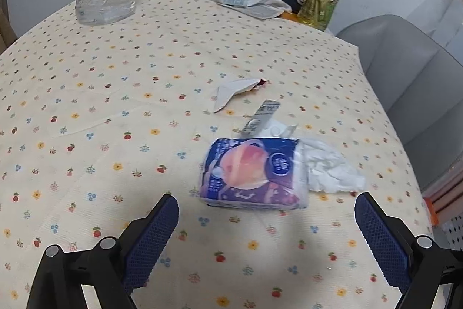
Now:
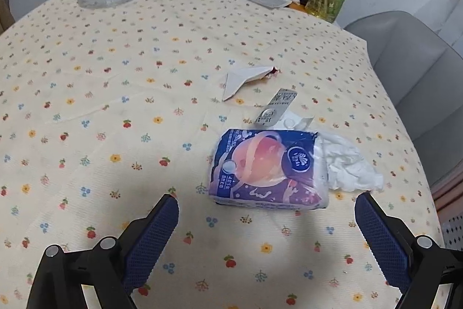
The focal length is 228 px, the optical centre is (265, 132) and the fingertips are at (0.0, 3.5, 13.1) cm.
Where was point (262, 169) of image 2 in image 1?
[246, 173]
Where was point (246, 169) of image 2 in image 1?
[232, 174]
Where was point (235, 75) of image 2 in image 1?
[225, 88]
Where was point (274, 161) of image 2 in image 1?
[257, 166]
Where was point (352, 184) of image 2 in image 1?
[334, 186]
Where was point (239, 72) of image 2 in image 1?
[229, 85]
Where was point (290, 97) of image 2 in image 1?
[273, 107]
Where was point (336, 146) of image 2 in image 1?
[318, 151]
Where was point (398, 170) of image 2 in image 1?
[386, 172]
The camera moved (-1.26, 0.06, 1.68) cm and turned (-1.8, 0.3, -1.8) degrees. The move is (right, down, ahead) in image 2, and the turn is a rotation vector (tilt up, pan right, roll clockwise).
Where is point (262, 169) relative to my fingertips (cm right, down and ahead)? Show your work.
Match in image 1: (246, 173)
Lens distortion: small
Without the rotation = (246, 173) rotated by (1.8, -0.3, 1.8) degrees = (244, 165)
Disparity in x = 244 - 262 = -18 px
Pixels from centre = 244 - 265 = -21 px
Depth = (focal length * move right - pixels from centre * move ahead) / disparity = (228 * (-1.26) - (-21) * 1.68) / (-18) = (-287.28 - (-35.28)) / (-18) = -252 / (-18) = 14.0 cm
Right of the camera = (x - centre x) * depth / focal length = (262 - 265) * 14.0 / 228 = -0.2 cm
Down from the camera = (y - centre y) * depth / focal length = (169 - 132) * 14.0 / 228 = 2.3 cm
Offset = (right, down, depth) - fingertips = (-0.2, 2.3, 14.0) - (0.0, 3.5, 13.1) = (-0.2, -1.2, 0.9) cm
Between the fingers? maybe
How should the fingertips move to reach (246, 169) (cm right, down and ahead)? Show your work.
Match in image 1: (232, 174)
Lens distortion: small
Without the rotation = (232, 174) rotated by (1.8, -0.3, 1.8) degrees = (230, 166)
Disparity in x = 230 - 246 = -16 px
Pixels from centre = 230 - 265 = -35 px
Depth = (focal length * move right - pixels from centre * move ahead) / disparity = (228 * (-1.26) - (-35) * 1.68) / (-16) = (-287.28 - (-58.8)) / (-16) = -228.48 / (-16) = 14.3 cm
Right of the camera = (x - centre x) * depth / focal length = (246 - 265) * 14.3 / 228 = -1.2 cm
Down from the camera = (y - centre y) * depth / focal length = (169 - 132) * 14.3 / 228 = 2.3 cm
Offset = (right, down, depth) - fingertips = (-1.2, 2.3, 14.3) - (0.0, 3.5, 13.1) = (-1.2, -1.2, 1.2) cm
Between the fingers? maybe
